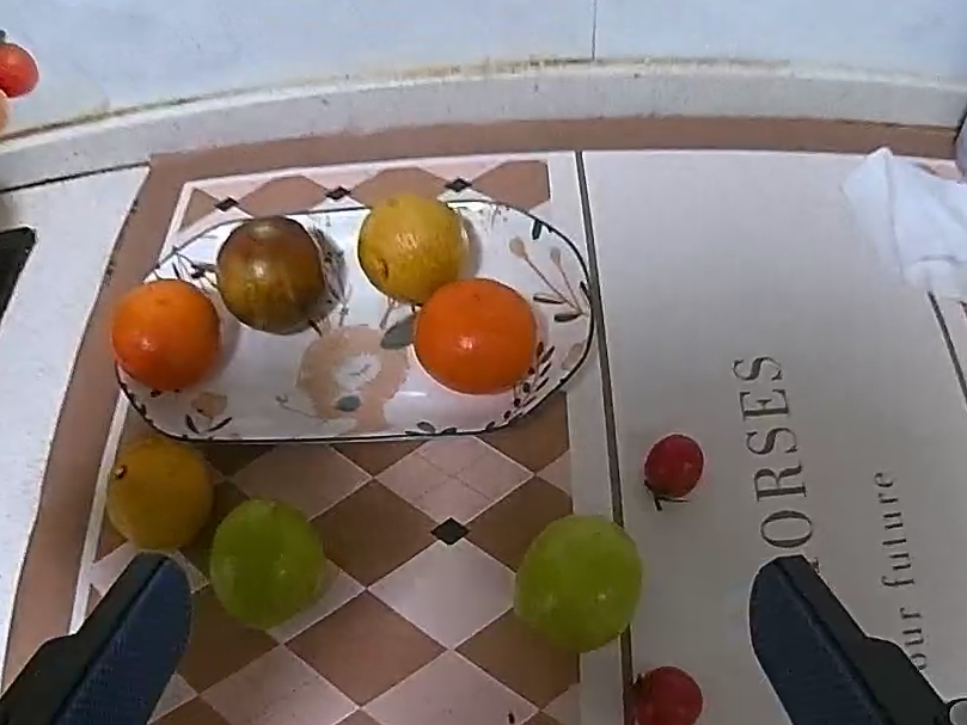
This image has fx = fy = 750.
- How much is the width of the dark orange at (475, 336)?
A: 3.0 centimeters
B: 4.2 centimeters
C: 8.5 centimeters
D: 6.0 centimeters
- D: 6.0 centimeters
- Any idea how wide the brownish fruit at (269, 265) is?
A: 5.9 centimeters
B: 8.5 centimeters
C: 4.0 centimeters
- A: 5.9 centimeters
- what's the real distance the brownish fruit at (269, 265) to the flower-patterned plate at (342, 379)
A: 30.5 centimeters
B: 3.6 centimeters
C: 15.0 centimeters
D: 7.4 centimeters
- D: 7.4 centimeters
